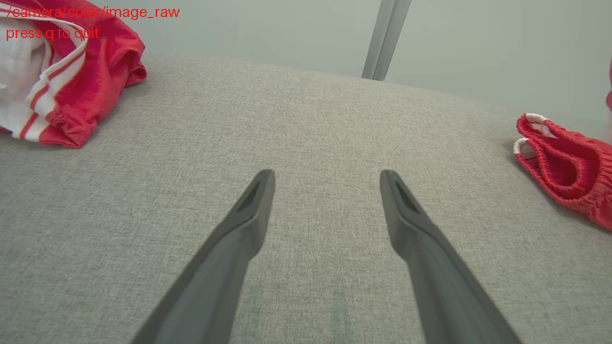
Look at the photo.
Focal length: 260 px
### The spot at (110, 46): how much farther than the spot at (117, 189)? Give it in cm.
5.5 cm

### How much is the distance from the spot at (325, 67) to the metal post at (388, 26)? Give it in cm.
18.7 cm

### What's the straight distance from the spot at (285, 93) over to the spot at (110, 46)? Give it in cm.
17.3 cm

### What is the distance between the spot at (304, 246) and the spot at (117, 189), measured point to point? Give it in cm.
13.6 cm

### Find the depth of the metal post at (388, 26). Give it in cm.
63.2 cm

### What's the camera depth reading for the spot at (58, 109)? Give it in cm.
19.3 cm

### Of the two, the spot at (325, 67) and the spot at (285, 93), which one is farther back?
the spot at (325, 67)

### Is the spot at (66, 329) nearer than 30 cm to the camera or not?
yes

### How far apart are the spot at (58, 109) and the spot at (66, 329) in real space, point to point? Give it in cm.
15.4 cm

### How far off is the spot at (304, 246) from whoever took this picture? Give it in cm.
17.1 cm

